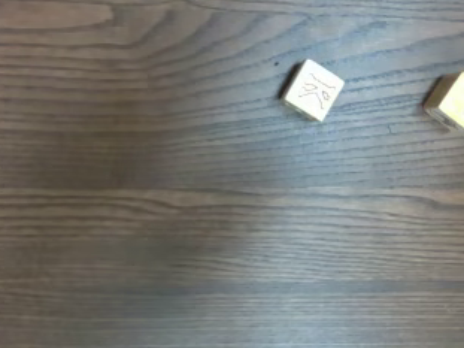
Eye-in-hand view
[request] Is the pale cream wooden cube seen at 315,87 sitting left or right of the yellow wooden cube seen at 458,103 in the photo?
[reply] left
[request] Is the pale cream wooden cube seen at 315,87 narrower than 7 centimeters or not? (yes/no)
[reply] Yes.
